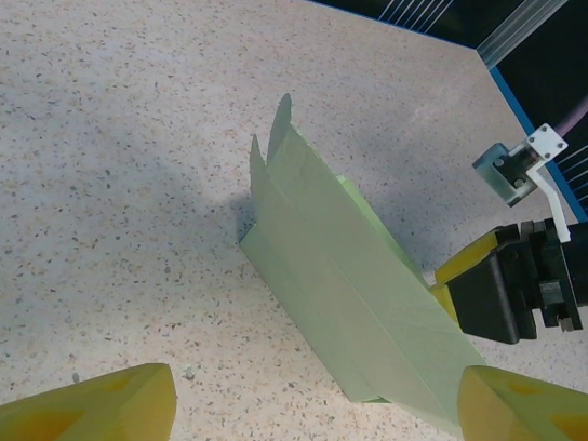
camera-to-pixel x=165, y=176 distance	32.9 cm.
more distant: pixel x=77, y=88 or pixel x=258, y=379	Pixel x=77, y=88.
real distance pixel x=159, y=427 to pixel x=77, y=88	31.4 cm.
pixel x=8, y=325 compared to pixel x=159, y=427, nearer	Pixel x=159, y=427.
